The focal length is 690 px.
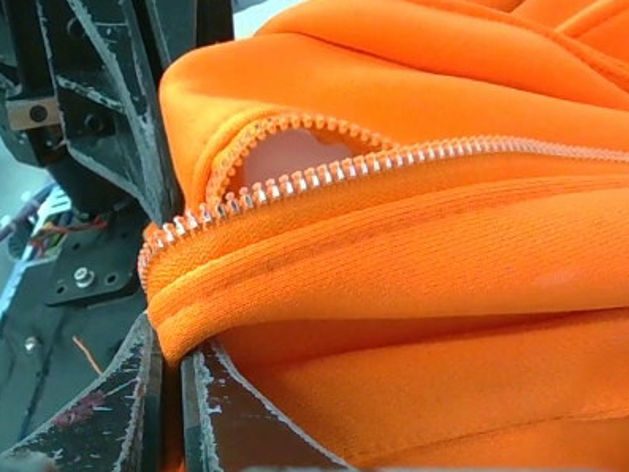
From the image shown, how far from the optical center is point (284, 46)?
0.556 feet

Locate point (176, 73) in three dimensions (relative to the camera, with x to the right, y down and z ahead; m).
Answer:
(-0.033, -0.039, 0.161)

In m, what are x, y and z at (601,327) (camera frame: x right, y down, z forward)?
(0.058, 0.019, 0.152)

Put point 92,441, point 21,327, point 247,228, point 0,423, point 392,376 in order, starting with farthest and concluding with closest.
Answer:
1. point 21,327
2. point 0,423
3. point 392,376
4. point 247,228
5. point 92,441

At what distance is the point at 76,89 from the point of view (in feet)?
0.66

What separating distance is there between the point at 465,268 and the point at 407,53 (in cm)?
7.1

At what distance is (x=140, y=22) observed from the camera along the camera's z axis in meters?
0.17

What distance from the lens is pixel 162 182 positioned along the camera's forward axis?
159 mm

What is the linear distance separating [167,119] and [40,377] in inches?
11.25

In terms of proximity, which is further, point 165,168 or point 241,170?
point 165,168

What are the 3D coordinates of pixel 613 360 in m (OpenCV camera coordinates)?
(0.061, 0.026, 0.153)

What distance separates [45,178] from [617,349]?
0.51 m

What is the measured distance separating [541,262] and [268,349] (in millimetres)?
53

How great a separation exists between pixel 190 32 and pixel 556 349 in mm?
114

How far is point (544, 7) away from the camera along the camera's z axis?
37.1 centimetres

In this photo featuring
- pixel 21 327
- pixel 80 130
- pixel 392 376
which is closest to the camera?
pixel 392 376

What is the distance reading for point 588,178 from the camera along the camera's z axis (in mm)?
149

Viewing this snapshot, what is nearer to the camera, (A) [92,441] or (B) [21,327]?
(A) [92,441]

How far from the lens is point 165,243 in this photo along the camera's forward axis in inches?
4.62

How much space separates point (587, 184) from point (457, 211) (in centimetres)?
3.2

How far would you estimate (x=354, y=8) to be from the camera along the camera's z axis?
18.1cm

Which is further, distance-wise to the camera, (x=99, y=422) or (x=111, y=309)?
(x=111, y=309)

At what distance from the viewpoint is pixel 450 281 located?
13.1 cm
